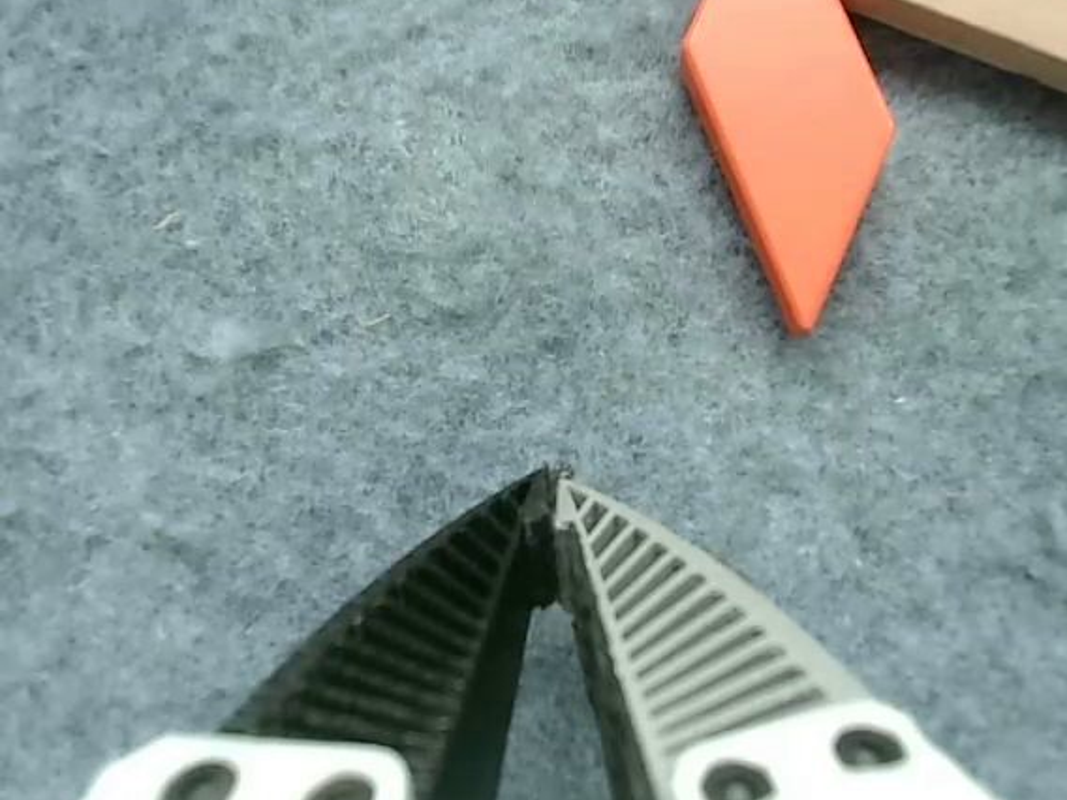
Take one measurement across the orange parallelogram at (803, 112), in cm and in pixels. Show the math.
Real size ≈ 2.6 cm
Edges: (716, 150), (877, 82)
Size in the image = sqrt((877 - 716)^2 + (150 - 82)^2) = 175 px
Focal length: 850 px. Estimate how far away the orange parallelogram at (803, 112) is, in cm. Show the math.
Distance from the camera = focal length * real size / size in the image = 850 * 2.6 / 175 = 12.6 cm
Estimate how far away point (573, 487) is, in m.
0.121
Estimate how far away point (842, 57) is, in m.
0.128
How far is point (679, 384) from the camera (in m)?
0.134
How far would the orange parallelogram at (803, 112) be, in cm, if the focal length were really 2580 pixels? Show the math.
Distance from the camera = focal length * real size / size in the image = 2580 * 2.6 / 175 = 38.3 cm
